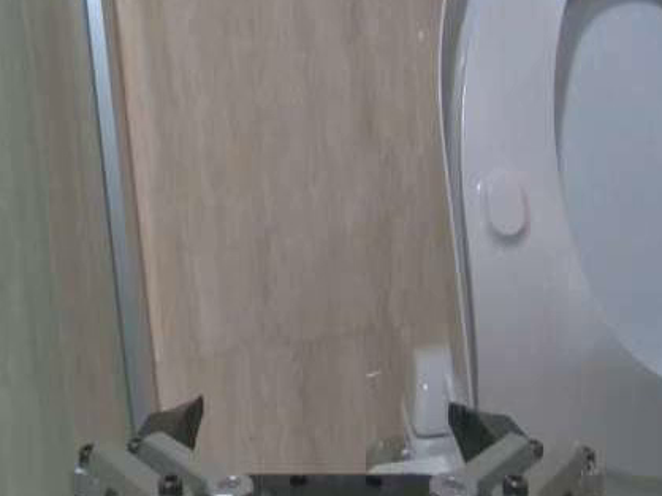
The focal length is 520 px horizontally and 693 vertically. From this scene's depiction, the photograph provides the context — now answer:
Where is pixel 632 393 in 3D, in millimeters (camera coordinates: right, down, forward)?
(242, 89, 421)

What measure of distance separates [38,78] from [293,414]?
51.0 centimetres

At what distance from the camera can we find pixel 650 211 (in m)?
0.473

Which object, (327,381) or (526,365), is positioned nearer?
(526,365)

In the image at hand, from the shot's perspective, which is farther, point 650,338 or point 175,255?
point 175,255

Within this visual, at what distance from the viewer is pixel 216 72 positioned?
0.762 m

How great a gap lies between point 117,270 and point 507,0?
1.779 feet

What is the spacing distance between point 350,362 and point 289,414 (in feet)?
0.352

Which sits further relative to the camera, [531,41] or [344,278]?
[344,278]

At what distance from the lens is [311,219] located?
2.462 ft

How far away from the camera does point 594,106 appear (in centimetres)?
48.2

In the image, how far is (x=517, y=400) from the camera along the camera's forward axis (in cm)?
42.8

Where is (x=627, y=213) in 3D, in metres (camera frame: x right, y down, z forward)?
(0.268, -0.023, 0.475)

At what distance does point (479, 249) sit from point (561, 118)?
13.8 centimetres

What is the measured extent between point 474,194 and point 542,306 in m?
0.088

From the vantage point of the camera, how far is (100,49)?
66.7cm

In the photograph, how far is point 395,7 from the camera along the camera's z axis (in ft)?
2.470

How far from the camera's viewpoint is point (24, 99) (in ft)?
2.307

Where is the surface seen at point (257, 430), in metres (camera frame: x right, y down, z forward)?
(-0.111, 0.202, 0.745)

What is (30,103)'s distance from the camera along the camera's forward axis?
70.1 cm

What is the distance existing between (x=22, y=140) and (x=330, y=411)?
0.527 meters
